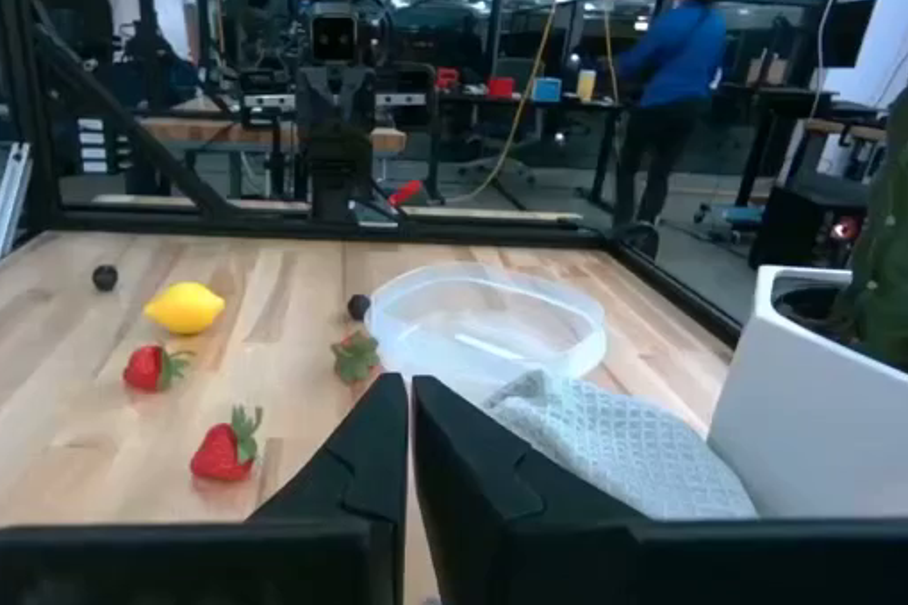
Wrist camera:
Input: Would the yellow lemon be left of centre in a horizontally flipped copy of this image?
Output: No
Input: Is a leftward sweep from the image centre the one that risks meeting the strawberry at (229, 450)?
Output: Yes
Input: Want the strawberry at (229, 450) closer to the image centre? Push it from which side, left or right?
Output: Left
